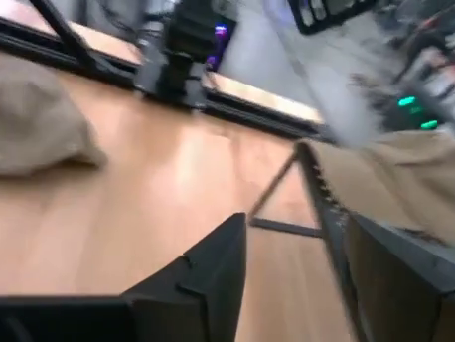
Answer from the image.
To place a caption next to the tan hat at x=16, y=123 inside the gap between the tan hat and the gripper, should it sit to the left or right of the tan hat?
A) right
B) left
A
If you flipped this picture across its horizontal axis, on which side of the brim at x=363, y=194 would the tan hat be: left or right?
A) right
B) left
B
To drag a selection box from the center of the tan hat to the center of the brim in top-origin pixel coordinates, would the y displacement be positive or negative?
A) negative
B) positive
B
